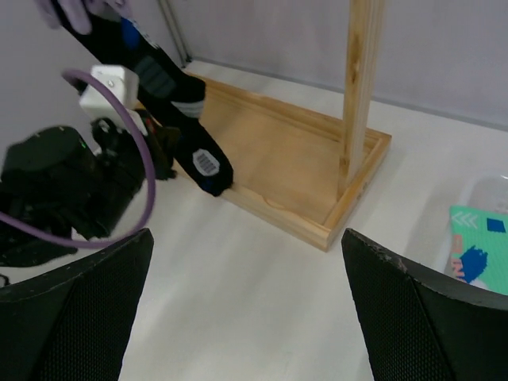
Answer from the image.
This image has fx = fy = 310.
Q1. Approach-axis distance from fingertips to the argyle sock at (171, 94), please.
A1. About 312 mm

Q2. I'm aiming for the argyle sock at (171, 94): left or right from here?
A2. Left

